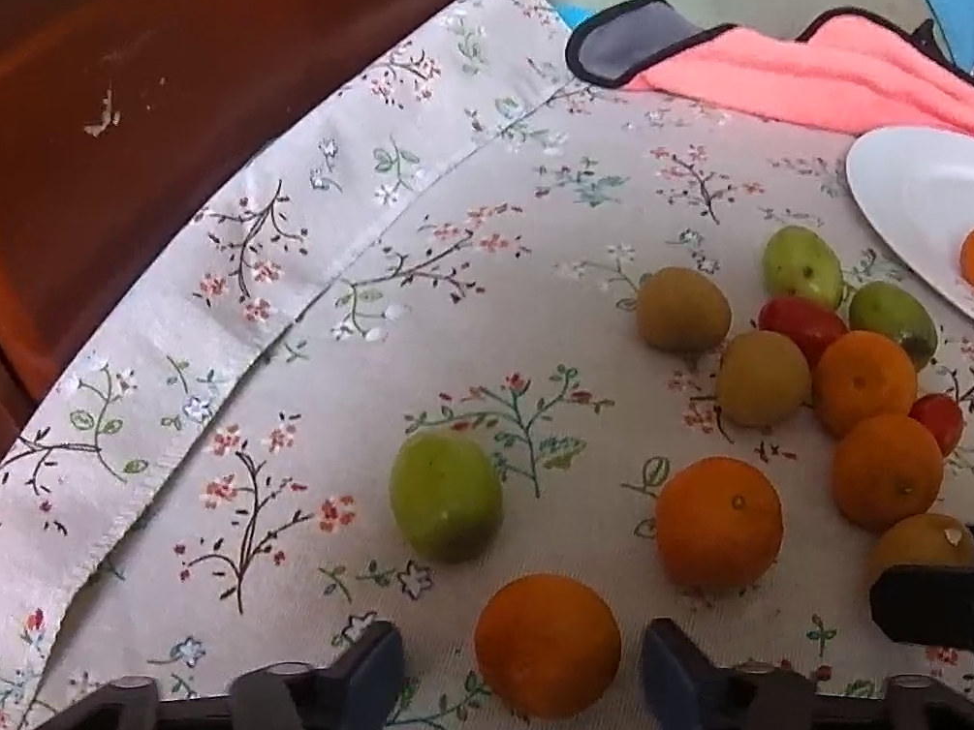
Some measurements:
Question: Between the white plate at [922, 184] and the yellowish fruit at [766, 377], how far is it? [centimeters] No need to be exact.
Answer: They're about 20 centimeters apart.

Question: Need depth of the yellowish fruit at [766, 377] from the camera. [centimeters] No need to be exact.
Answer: Maybe 20 centimeters.

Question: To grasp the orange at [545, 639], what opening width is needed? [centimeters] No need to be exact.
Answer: Close to 3 centimeters.

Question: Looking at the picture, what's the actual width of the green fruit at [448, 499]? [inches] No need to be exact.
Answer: About 1 inch.

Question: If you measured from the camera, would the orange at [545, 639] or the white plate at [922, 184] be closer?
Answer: That's the orange.

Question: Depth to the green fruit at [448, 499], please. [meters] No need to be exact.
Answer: Its depth is about 0.17 meters.

